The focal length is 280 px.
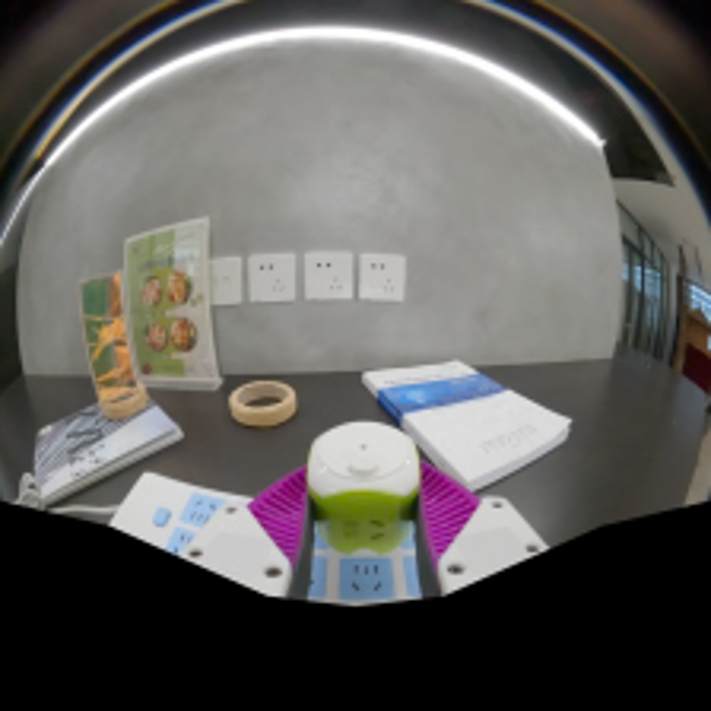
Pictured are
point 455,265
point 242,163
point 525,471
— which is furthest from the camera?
point 455,265

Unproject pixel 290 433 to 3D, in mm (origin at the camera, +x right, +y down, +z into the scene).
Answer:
(-100, 119, 403)

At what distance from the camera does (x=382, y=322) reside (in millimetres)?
582

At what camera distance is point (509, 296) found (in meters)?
0.607

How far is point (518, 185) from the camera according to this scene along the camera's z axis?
519 millimetres

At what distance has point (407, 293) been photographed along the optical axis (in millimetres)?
571

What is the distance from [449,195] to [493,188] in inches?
5.31

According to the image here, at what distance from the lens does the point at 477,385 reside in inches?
19.33

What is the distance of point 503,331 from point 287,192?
59.5 centimetres

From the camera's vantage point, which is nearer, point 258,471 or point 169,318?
point 258,471

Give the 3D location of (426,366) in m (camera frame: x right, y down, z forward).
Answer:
(0.153, 0.026, 0.588)

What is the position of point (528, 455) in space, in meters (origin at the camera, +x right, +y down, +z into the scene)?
(0.236, 0.138, 0.307)

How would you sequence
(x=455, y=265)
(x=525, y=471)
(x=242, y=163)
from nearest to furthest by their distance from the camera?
(x=525, y=471) < (x=242, y=163) < (x=455, y=265)

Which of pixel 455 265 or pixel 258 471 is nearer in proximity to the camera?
pixel 258 471

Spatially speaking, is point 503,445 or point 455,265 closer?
point 503,445

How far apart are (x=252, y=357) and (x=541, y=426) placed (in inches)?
22.21

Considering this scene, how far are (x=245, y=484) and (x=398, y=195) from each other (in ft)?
1.885

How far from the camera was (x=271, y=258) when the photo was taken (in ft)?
1.671

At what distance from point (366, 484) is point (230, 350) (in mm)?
530

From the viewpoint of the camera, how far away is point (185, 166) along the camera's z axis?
16.04 inches

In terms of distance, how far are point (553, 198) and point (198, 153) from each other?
0.922 metres

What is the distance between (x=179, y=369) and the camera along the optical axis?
0.494 m

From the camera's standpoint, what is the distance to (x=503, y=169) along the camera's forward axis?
1.649 ft
